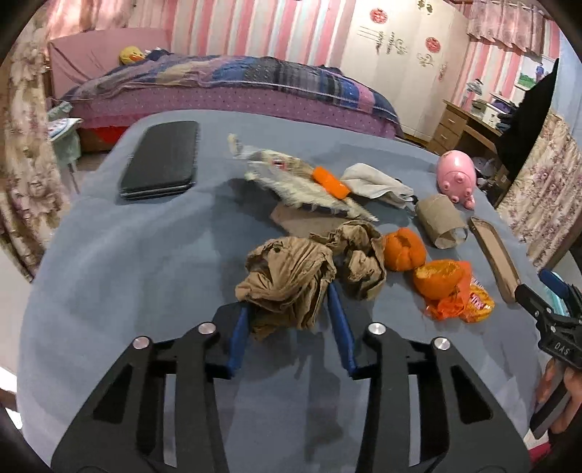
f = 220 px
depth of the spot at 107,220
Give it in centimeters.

Roughly 14.8 centimeters from the viewpoint.

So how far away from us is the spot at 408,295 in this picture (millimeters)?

That's 156 millimeters.

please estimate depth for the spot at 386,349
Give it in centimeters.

Its depth is about 6.3 centimeters.

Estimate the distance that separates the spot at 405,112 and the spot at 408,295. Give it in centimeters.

Best guess: 287.9 centimeters.

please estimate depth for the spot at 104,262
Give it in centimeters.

11.7 centimeters from the camera.

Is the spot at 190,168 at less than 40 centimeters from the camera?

Yes.

